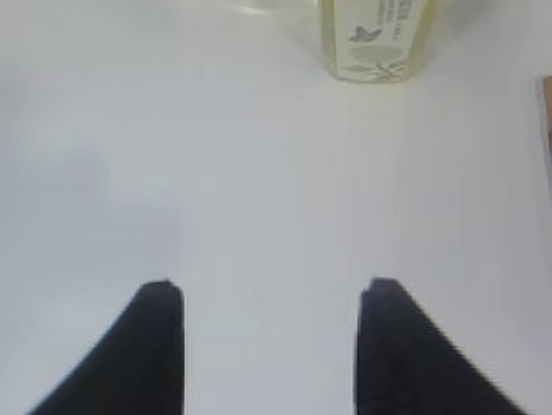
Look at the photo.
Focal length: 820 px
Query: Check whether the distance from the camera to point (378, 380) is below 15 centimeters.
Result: Yes
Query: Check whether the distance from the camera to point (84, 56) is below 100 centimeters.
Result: Yes
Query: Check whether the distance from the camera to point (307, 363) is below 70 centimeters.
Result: Yes
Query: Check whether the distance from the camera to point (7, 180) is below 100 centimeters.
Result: Yes
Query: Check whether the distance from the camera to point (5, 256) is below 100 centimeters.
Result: Yes
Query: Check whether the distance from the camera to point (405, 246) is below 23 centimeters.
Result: No
